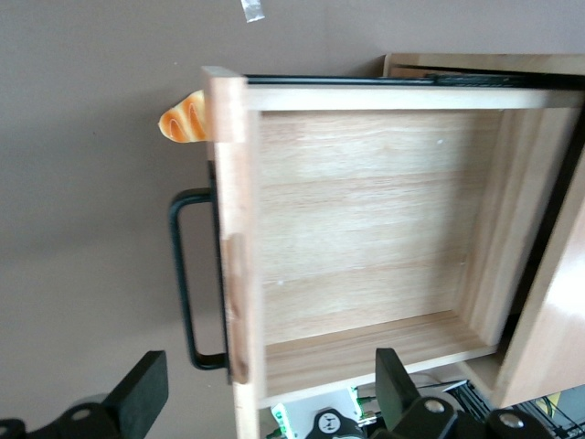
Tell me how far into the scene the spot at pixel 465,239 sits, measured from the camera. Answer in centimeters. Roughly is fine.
41cm
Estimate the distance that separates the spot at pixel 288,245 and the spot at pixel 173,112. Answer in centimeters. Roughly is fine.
24cm
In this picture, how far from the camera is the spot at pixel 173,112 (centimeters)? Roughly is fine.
44cm
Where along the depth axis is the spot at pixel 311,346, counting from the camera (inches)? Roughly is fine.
16in
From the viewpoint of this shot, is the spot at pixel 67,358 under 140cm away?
Yes
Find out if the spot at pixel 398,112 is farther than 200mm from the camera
Yes
